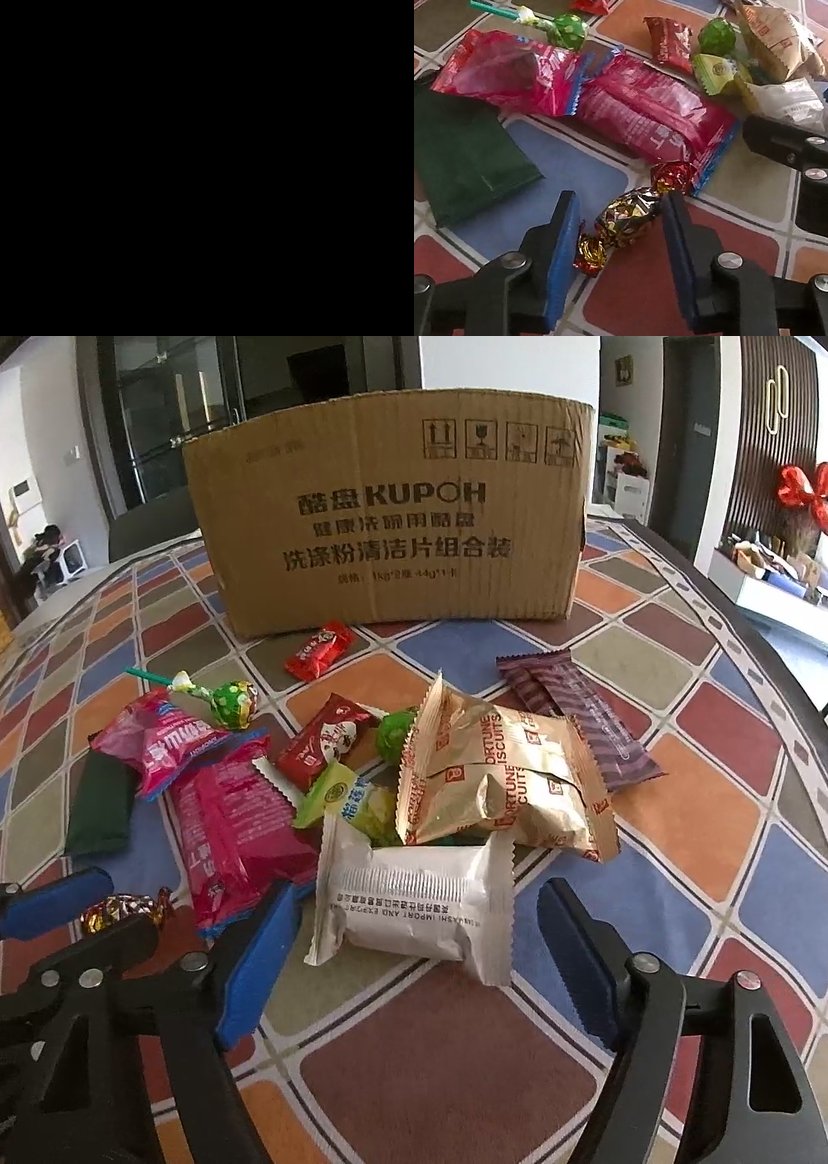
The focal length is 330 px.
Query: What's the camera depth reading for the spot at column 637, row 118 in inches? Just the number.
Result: 5.8
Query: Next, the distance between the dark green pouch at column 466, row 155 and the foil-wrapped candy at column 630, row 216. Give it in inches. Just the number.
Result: 3.1
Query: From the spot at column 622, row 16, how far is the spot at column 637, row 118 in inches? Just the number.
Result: 4.2
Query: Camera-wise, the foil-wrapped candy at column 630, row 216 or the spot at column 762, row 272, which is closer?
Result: spot at column 762, row 272
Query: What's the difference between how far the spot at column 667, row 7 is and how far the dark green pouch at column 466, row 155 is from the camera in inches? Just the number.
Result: 3.6
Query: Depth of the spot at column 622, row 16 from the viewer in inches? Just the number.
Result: 8.4
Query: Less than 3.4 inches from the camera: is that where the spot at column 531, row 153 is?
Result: no
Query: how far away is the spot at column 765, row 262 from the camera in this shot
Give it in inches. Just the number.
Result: 5.1
